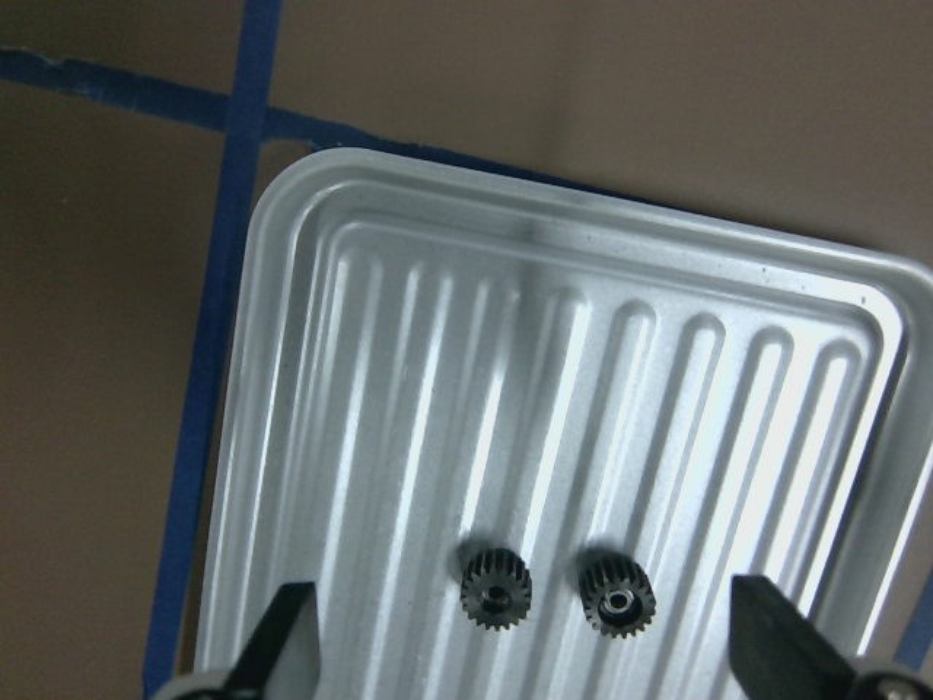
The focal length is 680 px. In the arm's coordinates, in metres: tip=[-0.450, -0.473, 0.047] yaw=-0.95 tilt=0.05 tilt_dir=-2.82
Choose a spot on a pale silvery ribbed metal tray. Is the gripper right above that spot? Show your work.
Pale silvery ribbed metal tray: at (439, 352)
Going straight down, the gripper lands at: (510, 511)
Gap right in the picture ≈ -0.021 m
Gap up in the picture ≈ 0.050 m
Picture right, in the arm's axes = (cos(yaw), sin(yaw)) = (cos(-0.95), sin(-0.95)) = (0.582, -0.813)
Picture up, in the arm's axes = (-sin(yaw), cos(yaw)) = (0.813, 0.582)
Move = gap right × picture right + gap up × picture up = -0.021 × (0.582, -0.813) + 0.050 × (0.813, 0.582) = (0.028, 0.046) m
Goal = tip + move = (-0.450, -0.473) + (0.028, 0.046) = (-0.422, -0.427) m
Length of the move = √(0.028² + 0.046²) = 0.054 m
Lined up (within 0.02 m)? 0.054 ≥ 0.02, so no
